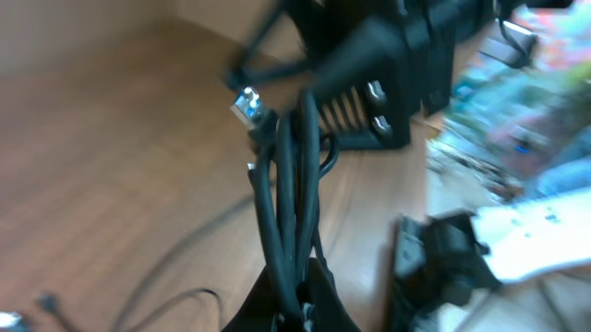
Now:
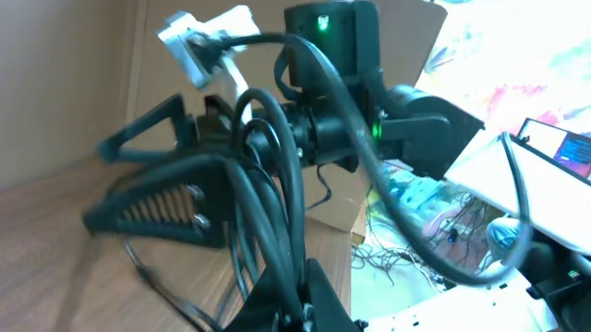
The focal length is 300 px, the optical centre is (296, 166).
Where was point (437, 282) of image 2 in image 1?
[489, 190]
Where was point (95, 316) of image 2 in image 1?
[175, 180]
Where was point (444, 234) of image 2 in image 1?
[513, 142]
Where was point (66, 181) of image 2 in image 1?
[127, 46]
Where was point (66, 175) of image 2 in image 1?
[126, 41]
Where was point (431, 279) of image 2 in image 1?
[484, 186]
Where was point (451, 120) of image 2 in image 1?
moved
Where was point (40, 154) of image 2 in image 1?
[97, 13]
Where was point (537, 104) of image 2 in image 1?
out of view
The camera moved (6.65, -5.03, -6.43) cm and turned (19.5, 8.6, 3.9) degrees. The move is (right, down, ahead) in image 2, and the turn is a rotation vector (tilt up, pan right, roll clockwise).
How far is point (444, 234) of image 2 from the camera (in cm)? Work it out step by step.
Same point in image 1: (513, 142)
Lens distortion: small
With the camera's turn undone = (513, 142) rotated by (-19.5, -8.6, -3.9) degrees = (456, 231)
Disparity in x = 456 - 444 = 12 px
Pixels from centre = 456 - 296 = 160 px
Depth = (focal length * move right - pixels from centre * move ahead) / disparity = (300 * 6.65 - 160 * (-6.43)) / 12 = (1995 - (-1028.8)) / 12 = 3023.8 / 12 = 252.0 cm
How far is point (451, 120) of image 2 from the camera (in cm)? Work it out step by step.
Same point in image 1: it moved, so can't triangulate
Depth by eye ~ 23.1 cm
